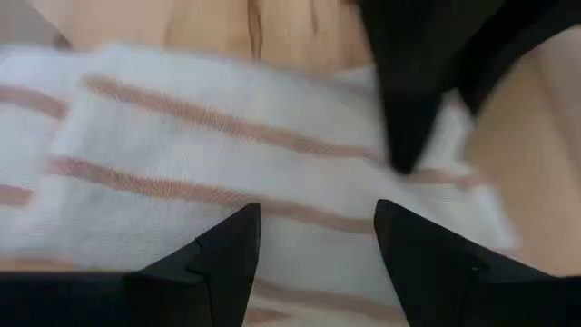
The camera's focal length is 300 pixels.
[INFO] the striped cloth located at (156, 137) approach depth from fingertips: 4.4 cm
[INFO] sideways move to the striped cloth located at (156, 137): 7.7 cm left
